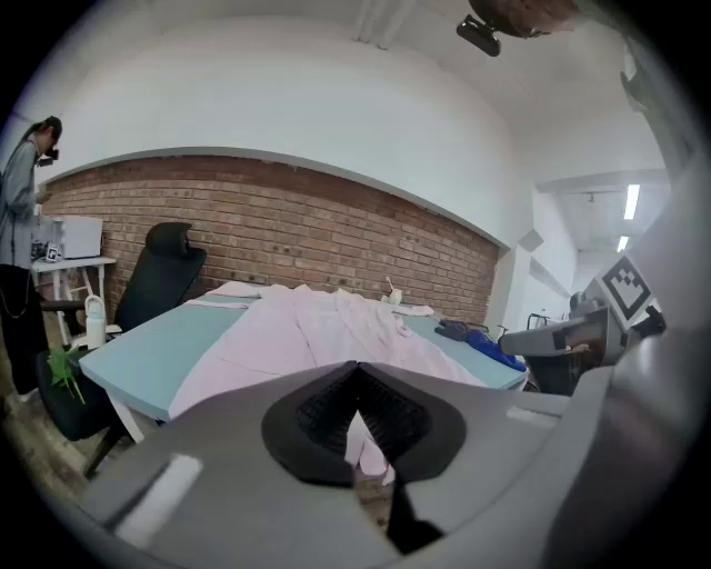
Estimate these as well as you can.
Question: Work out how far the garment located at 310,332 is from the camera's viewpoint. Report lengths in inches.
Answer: Roughly 15.6 inches from the viewpoint.

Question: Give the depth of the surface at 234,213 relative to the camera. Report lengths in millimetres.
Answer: 750 millimetres, roughly.

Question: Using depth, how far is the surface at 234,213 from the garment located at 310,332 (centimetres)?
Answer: They're about 80.4 centimetres apart.

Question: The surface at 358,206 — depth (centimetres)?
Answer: Somewhere near 93.4 centimetres.

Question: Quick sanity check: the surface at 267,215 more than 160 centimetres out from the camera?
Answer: No

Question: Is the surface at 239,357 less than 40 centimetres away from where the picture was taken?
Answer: Yes

